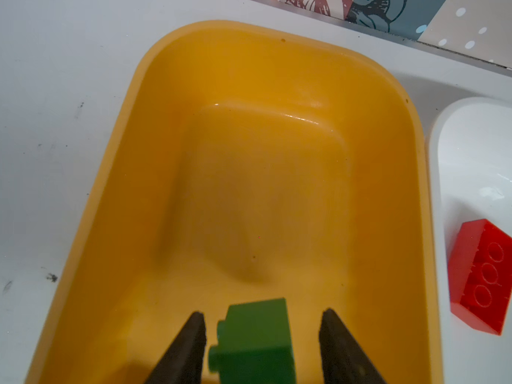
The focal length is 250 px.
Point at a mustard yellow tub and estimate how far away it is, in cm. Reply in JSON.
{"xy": [419, 176], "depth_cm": 13.6}
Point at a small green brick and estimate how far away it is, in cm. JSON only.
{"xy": [258, 342], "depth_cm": 8.9}
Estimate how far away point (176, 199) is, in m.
0.176
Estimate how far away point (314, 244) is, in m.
0.181
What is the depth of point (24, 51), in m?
0.197
